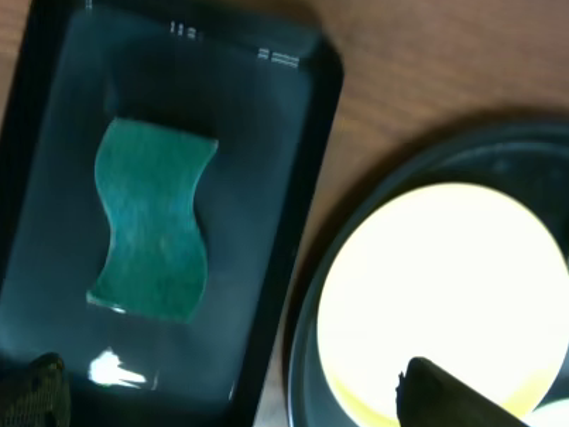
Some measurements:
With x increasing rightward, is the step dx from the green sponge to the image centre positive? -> yes
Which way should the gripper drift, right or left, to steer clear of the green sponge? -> right
